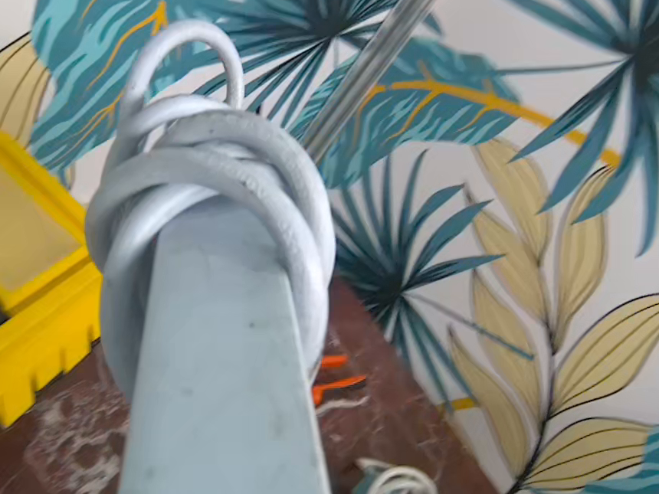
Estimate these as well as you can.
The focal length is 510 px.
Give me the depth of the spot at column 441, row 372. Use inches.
The spot at column 441, row 372 sits about 34.0 in away.
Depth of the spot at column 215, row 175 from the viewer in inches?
It's about 4.1 in away.
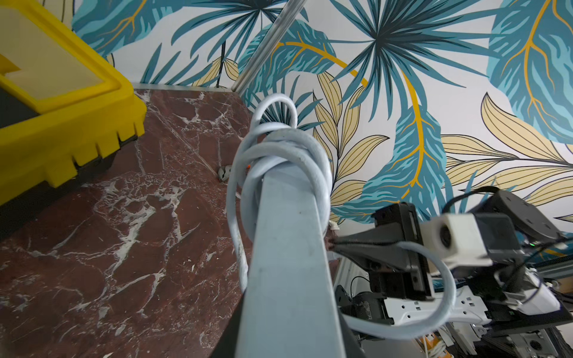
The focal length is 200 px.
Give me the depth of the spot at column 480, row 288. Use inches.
The spot at column 480, row 288 sits about 10.7 in away.
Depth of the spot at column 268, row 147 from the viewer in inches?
It's about 4.1 in away.
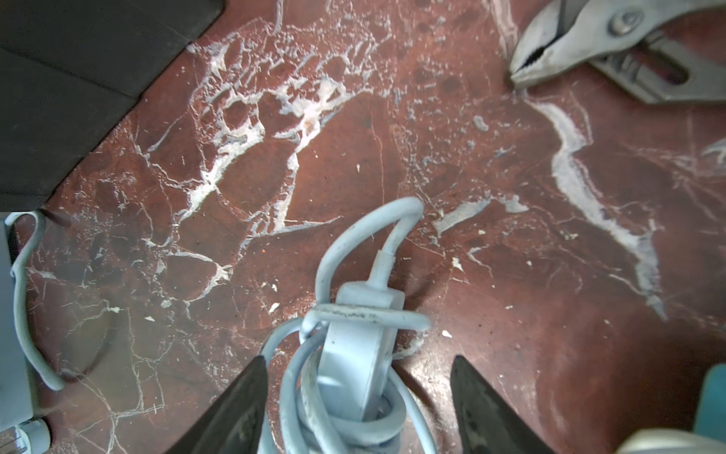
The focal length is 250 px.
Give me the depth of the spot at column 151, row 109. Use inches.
The spot at column 151, row 109 sits about 9.3 in away.
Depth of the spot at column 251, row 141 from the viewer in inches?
It's about 7.8 in away.
